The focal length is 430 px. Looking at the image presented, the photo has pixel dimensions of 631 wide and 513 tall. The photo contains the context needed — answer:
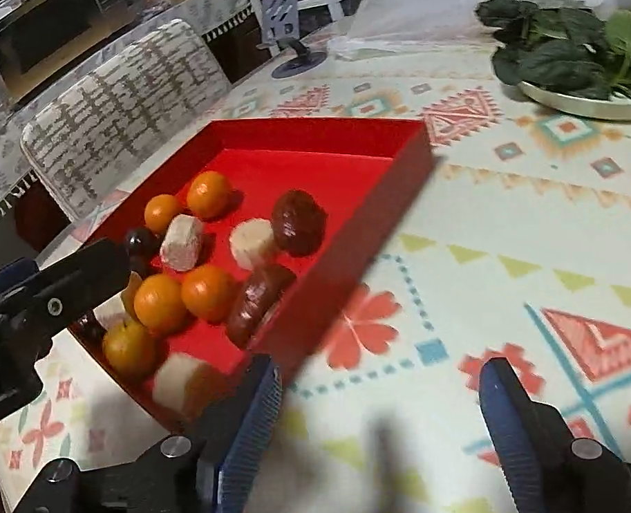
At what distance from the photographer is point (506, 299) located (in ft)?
0.620

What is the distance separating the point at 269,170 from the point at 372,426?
9.45 inches

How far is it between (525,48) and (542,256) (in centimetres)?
21.9

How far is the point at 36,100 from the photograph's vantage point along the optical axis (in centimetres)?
99.2

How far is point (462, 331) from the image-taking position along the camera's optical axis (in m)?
0.187

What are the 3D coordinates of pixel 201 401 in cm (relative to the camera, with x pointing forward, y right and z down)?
(18.4, -5.4, 6.6)

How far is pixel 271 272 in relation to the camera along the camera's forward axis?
0.218m

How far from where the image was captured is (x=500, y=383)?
9.4 cm

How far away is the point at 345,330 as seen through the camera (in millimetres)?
213

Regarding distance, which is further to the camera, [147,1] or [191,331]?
[147,1]

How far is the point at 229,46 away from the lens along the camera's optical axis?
1478 mm

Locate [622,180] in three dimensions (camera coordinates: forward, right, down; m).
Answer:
(0.208, 0.187, -0.047)

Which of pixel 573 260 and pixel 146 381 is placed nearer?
pixel 573 260

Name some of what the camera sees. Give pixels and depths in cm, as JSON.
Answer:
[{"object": "tray", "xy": [406, 164], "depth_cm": 24.9}]

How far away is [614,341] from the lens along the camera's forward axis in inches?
5.92

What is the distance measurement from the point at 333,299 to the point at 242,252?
0.234 ft

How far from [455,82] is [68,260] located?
364mm

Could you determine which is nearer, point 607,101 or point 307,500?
point 307,500
